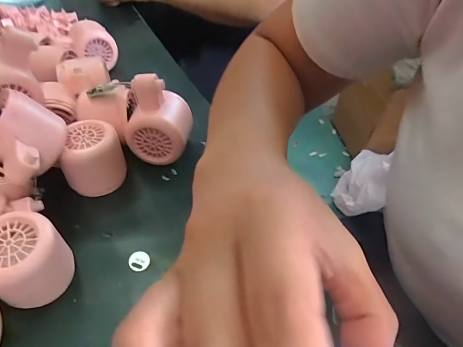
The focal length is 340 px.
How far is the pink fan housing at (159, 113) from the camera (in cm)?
33.3
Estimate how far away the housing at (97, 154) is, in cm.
32.3
